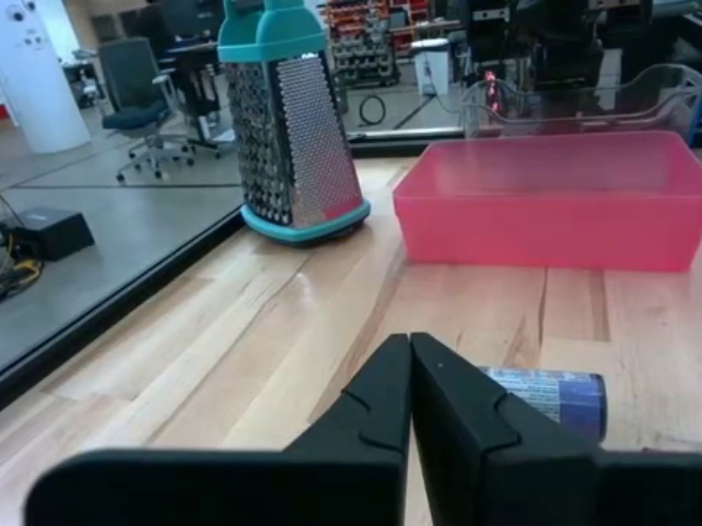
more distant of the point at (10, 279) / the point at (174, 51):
point at (174, 51)
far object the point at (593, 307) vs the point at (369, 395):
point at (593, 307)
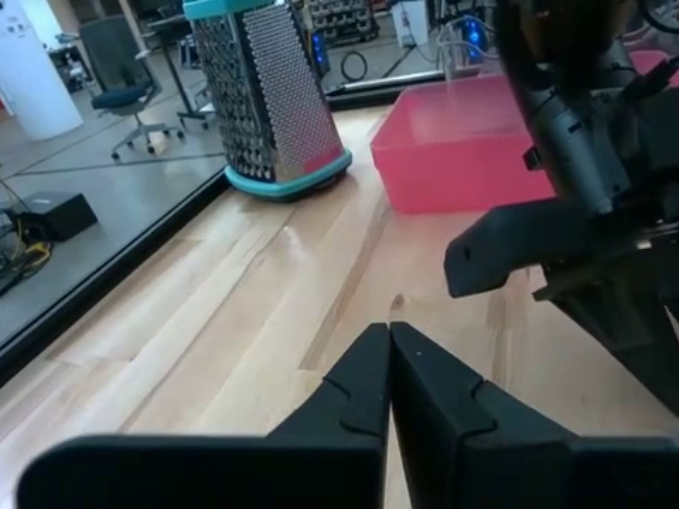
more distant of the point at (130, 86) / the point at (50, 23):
point at (50, 23)
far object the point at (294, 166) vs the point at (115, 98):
point at (115, 98)
